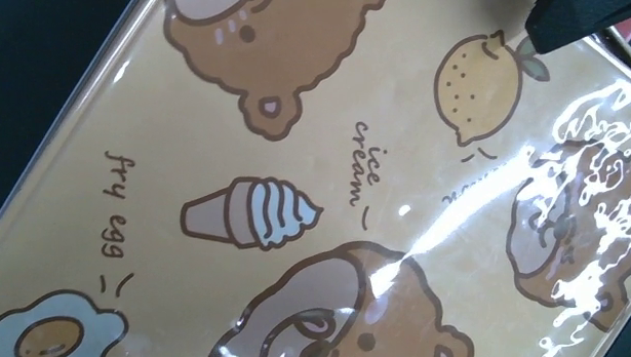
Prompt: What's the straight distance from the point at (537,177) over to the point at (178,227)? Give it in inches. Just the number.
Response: 4.4

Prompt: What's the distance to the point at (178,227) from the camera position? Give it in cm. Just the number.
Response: 11.8

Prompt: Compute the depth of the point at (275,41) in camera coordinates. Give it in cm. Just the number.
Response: 12.2

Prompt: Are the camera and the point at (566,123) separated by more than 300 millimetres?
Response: No

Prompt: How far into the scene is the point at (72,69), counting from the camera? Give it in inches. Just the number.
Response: 6.2

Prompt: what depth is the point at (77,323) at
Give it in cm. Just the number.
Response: 11.2

